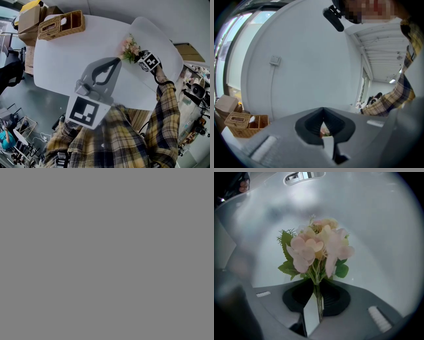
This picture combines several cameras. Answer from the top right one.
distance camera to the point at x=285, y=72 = 40.6 cm
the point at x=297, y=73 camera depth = 46.6 cm
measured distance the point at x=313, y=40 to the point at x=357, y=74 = 147.8 cm
